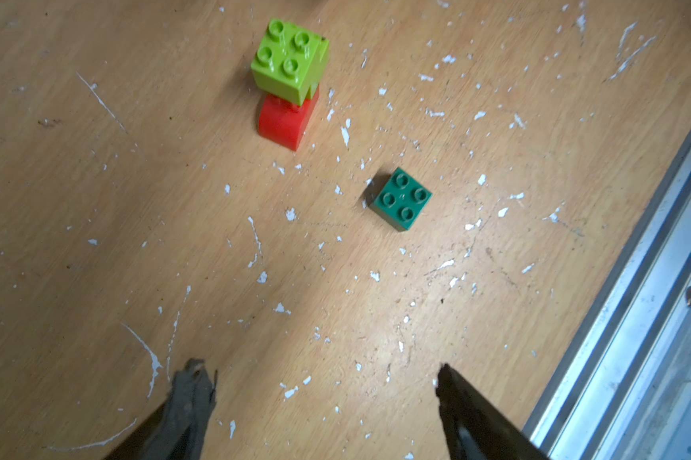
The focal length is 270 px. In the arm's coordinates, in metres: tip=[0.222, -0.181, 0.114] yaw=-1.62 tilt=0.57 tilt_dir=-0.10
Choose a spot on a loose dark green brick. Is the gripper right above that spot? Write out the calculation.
Loose dark green brick: pixel (401, 198)
Spot straight below the gripper: (314, 316)
Gap right in the picture ≈ 0.062 m
Gap up in the picture ≈ 0.081 m
Picture right, in the arm's axes = (cos(yaw), sin(yaw)) = (cos(-1.62), sin(-1.62)) = (-0.049, -0.999)
Picture up, in the arm's axes = (-sin(yaw), cos(yaw)) = (0.999, -0.049)
Move = gap right × picture right + gap up × picture up = 0.062 × (-0.049, -0.999) + 0.081 × (0.999, -0.049) = (0.078, -0.066) m
Target = tip + move = (0.222, -0.181) + (0.078, -0.066) = (0.300, -0.247) m
Length of the move = √(0.078² + (-0.066)²) = 0.102 m
Lined up (within 0.02 m)? 0.102 ≥ 0.02, so no
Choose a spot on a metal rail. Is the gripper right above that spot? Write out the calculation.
Metal rail: pixel (629, 319)
Spot straight below the gripper: (314, 316)
Gap right in the picture ≈ 0.249 m
Gap up in the picture ≈ -0.004 m
Picture right, in the arm's axes = (cos(yaw), sin(yaw)) = (cos(-1.62), sin(-1.62)) = (-0.049, -0.999)
Picture up, in the arm's axes = (-sin(yaw), cos(yaw)) = (0.999, -0.049)
Move = gap right × picture right + gap up × picture up = 0.249 × (-0.049, -0.999) + (-0.004) × (0.999, -0.049) = (-0.016, -0.249) m
Target = tip + move = (0.222, -0.181) + (-0.016, -0.249) = (0.206, -0.430) m
Length of the move = √((-0.016)² + (-0.249)²) = 0.250 m
Lined up (within 0.02 m)? 0.250 ≥ 0.02, so no
